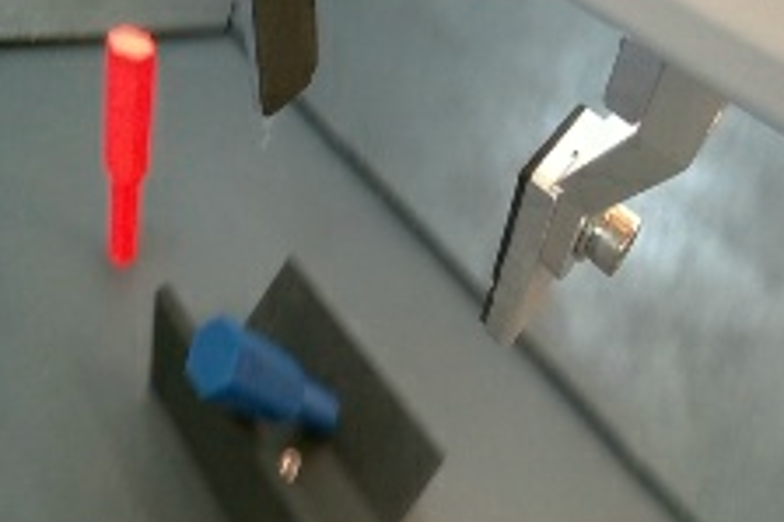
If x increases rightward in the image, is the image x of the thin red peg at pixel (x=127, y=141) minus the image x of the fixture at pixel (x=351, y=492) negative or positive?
negative
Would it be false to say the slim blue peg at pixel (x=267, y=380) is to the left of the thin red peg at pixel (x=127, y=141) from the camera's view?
yes
